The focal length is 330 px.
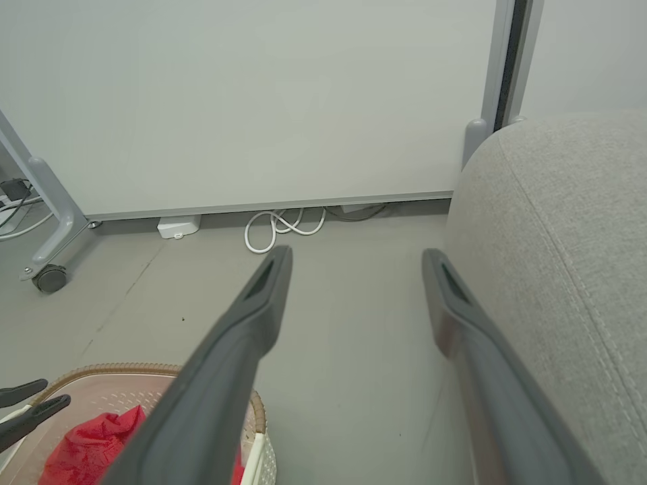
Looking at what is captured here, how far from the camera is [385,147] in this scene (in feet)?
2.181

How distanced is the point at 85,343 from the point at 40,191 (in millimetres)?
408

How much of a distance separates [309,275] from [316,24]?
18.05 inches

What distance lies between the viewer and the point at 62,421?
0.416m

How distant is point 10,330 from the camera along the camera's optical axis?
2.338ft

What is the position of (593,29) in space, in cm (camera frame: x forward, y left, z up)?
(47.7, -44.5, 35.6)

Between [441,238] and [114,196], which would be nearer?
[441,238]

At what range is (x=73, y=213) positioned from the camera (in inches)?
33.46

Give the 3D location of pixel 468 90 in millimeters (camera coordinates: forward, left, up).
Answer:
(572, -265, 280)

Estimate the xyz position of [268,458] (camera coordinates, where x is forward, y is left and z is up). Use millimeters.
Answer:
(342, 57, -223)

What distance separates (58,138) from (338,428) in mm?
802

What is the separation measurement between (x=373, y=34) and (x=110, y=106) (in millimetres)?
521

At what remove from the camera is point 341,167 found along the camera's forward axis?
706 millimetres

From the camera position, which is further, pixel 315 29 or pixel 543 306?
pixel 315 29

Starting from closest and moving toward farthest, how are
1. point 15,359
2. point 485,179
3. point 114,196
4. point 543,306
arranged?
point 543,306 → point 485,179 → point 15,359 → point 114,196

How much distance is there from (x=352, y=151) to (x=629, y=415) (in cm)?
61.6

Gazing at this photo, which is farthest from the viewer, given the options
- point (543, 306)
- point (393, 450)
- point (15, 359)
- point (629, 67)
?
point (15, 359)

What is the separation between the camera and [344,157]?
690 millimetres

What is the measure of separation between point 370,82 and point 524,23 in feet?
0.889

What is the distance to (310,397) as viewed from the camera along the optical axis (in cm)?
50.2

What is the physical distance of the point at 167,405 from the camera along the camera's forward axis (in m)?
0.062

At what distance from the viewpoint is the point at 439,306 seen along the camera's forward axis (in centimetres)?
8.1

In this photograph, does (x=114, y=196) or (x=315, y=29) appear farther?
(x=114, y=196)
